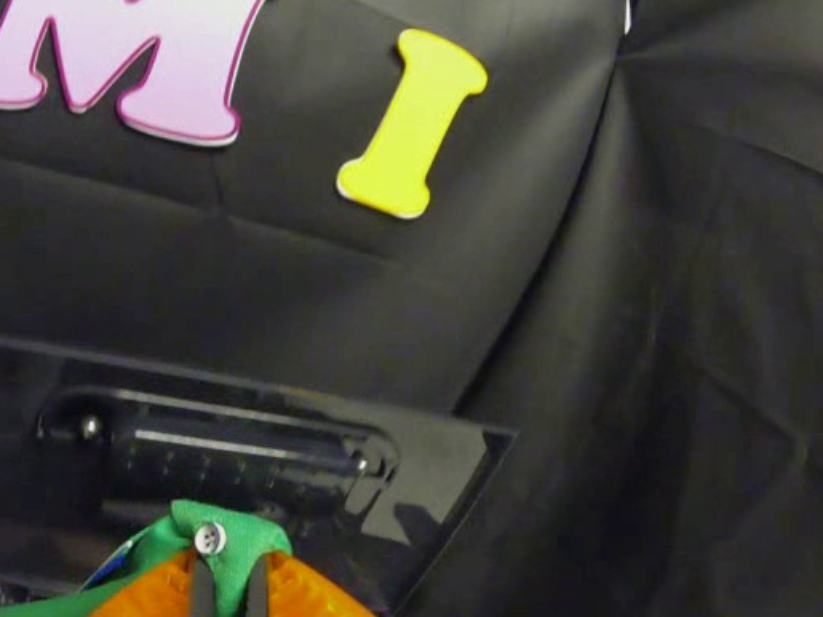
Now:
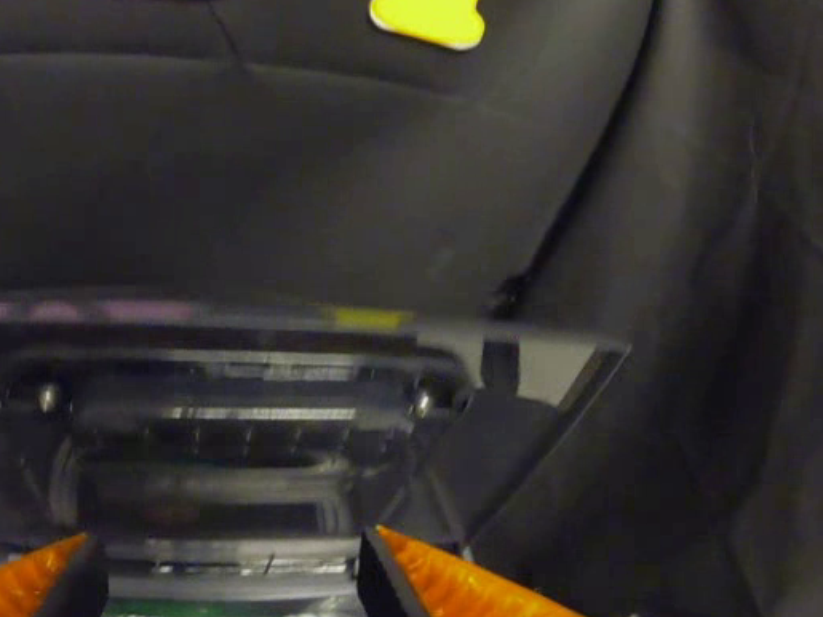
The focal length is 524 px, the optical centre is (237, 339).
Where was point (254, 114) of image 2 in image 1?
[226, 259]
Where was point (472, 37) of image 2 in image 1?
[417, 208]
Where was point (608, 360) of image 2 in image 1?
[497, 443]
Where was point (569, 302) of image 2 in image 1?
hidden
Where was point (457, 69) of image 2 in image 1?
[400, 238]
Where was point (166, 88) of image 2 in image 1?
[158, 226]
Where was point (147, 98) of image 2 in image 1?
[141, 231]
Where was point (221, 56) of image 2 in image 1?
[209, 205]
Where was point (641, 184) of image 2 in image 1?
[553, 337]
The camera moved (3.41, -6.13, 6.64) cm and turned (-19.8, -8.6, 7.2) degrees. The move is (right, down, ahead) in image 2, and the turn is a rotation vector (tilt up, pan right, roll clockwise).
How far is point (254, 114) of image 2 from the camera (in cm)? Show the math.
In image 1: (226, 259)
Lens distortion: too large to triangulate
Depth ~ 53.9 cm
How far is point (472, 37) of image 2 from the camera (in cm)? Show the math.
In image 1: (417, 208)
Lens distortion: too large to triangulate
Depth ~ 46.7 cm
